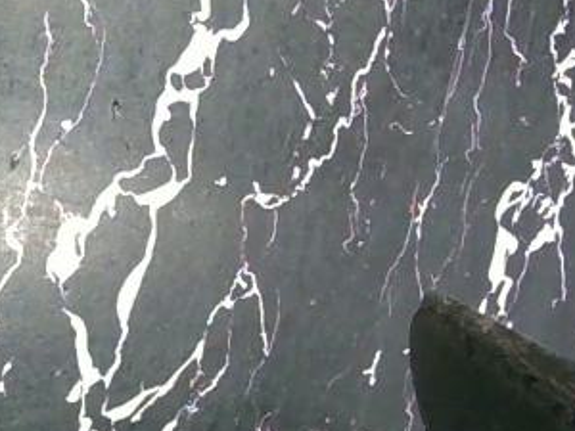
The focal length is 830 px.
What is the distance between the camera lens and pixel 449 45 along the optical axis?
0.327 m

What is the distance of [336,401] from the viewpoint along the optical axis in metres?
0.347

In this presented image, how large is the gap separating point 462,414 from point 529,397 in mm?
23

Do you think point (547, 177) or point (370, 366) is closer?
point (370, 366)

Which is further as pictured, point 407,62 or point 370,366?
point 370,366

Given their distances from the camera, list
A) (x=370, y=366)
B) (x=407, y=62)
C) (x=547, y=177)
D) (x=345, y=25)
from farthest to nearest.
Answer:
(x=547, y=177) > (x=370, y=366) > (x=407, y=62) > (x=345, y=25)

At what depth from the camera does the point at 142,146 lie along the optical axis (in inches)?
9.84

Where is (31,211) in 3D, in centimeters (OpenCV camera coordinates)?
(-7.4, -0.1, 23.1)

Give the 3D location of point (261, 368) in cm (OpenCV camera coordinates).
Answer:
(-1.1, 5.7, 31.2)

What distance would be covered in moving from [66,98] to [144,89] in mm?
26

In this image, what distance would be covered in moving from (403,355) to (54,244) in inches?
7.13

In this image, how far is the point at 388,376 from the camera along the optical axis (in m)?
0.365

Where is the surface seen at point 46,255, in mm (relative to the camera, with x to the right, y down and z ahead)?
(-71, 12, 239)

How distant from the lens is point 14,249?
0.231 meters

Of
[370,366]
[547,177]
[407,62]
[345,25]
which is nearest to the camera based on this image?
[345,25]

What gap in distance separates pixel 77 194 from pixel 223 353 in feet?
0.291

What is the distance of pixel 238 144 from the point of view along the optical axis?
27.4cm

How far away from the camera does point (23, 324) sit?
0.788 feet

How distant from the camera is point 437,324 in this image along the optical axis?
137mm

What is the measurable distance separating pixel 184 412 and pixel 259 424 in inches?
1.52

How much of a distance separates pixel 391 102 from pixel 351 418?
134mm

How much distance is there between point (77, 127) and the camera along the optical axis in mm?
233
